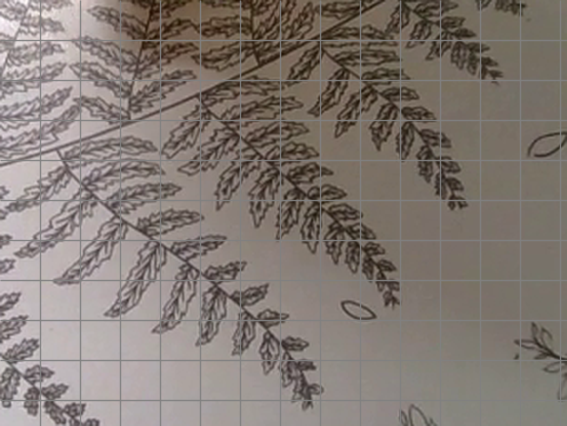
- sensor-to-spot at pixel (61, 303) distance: 0.112 m
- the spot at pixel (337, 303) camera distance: 0.114 m
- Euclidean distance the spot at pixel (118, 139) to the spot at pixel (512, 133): 0.062 m
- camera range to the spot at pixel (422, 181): 0.116 m
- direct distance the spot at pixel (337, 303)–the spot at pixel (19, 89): 0.063 m
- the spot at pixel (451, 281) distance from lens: 0.115 m
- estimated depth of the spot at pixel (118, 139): 0.116 m
